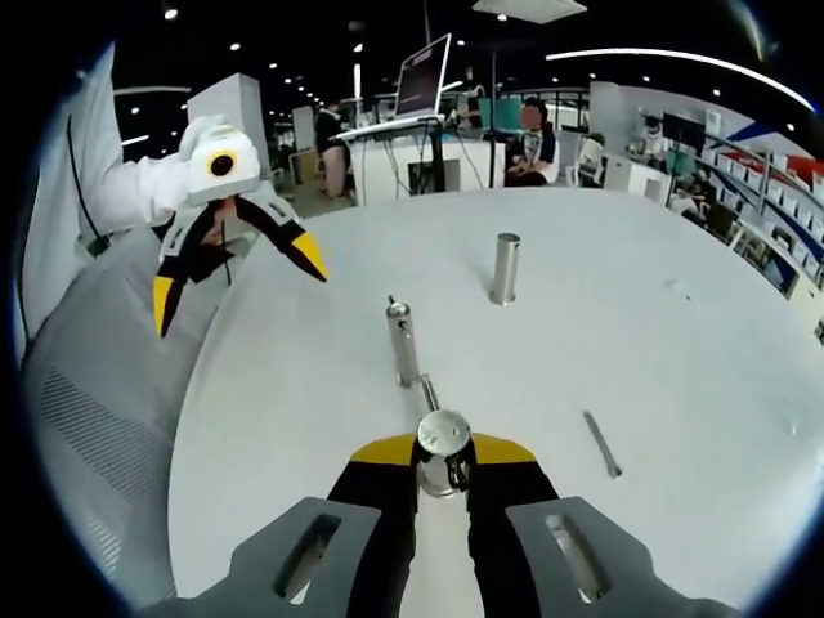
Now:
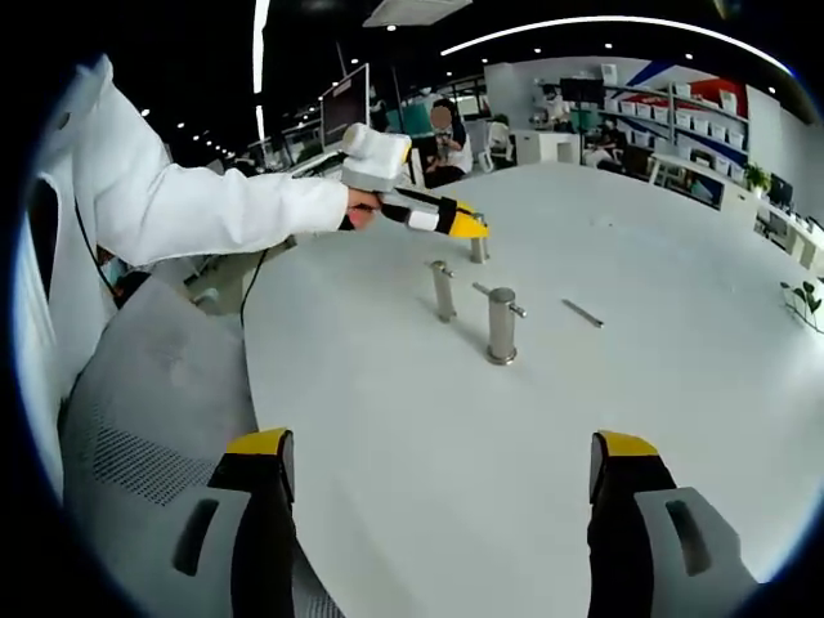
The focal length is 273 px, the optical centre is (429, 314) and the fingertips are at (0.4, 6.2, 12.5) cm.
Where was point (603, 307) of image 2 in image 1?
[629, 442]
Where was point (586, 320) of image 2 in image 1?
[603, 458]
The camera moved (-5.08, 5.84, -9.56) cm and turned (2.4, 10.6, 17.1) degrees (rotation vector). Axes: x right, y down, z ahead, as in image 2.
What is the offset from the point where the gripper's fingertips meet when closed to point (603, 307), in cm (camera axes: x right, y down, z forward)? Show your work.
Match in image 1: (629, 442)
Lens distortion: too large to triangulate
Estimated depth ≈ 24.9 cm
Right of the camera ≈ 18.5 cm
Down from the camera ≈ -0.8 cm
From the fingertips = (right, down, depth) - fingertips = (18.5, -0.8, 24.9) - (0.4, 6.2, 12.5) = (18.1, -7.0, 12.4) cm
Is that point where the fingertips would close? no
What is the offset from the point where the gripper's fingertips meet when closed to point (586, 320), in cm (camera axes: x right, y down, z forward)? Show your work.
Match in image 1: (603, 458)
Lens distortion: too large to triangulate
Estimated depth ≈ 24.0 cm
Right of the camera ≈ 15.6 cm
Down from the camera ≈ 0.6 cm
From the fingertips = (right, down, depth) - fingertips = (15.6, 0.6, 24.0) - (0.4, 6.2, 12.5) = (15.2, -5.6, 11.5) cm
Is that point where the fingertips would close? no
